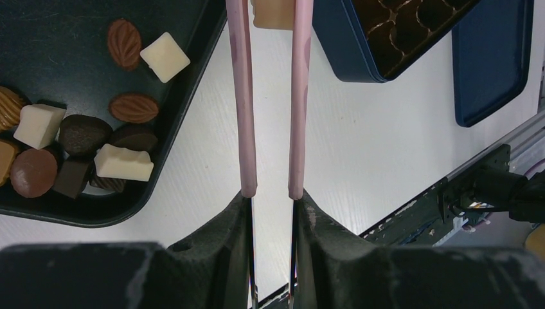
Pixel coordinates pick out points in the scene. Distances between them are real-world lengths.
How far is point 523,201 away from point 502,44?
24.6cm

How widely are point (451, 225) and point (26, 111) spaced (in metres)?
0.591

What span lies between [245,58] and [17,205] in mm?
198

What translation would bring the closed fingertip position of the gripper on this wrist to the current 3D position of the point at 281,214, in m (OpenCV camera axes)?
(0.008, 0.049, 0.168)

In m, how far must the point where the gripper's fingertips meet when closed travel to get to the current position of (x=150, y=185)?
0.121

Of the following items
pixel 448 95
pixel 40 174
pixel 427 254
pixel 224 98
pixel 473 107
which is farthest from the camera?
pixel 473 107

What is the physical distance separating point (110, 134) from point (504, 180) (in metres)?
0.549

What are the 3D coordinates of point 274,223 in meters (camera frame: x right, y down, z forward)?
(-0.003, 0.076, 0.315)

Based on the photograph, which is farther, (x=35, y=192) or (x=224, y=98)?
(x=224, y=98)

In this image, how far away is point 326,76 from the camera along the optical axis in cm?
30.0

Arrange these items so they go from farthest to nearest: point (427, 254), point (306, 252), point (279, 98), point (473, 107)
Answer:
point (473, 107)
point (279, 98)
point (306, 252)
point (427, 254)

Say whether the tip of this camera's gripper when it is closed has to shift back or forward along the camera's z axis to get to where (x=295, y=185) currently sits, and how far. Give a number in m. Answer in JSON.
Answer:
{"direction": "back", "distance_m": 0.032}

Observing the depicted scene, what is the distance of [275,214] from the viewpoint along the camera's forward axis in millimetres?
313

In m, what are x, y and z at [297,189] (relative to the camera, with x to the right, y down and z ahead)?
(0.009, 0.014, 0.118)

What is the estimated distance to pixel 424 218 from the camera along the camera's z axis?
1.485 feet

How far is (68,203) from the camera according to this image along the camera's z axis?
20.4 cm

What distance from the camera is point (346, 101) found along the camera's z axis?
32.2cm

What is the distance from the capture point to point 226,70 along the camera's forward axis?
0.249 metres

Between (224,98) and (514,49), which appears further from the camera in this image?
(514,49)

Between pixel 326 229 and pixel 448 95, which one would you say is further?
pixel 448 95

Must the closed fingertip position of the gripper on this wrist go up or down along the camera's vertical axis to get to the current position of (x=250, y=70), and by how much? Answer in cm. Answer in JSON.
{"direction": "up", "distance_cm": 4.8}

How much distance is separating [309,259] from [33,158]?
20.5 cm

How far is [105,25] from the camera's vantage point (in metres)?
0.200

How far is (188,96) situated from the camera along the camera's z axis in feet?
0.710

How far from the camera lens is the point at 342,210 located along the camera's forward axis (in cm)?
36.2

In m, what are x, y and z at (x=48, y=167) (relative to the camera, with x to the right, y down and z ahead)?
(-0.157, 0.008, 0.189)

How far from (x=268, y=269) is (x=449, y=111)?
350mm
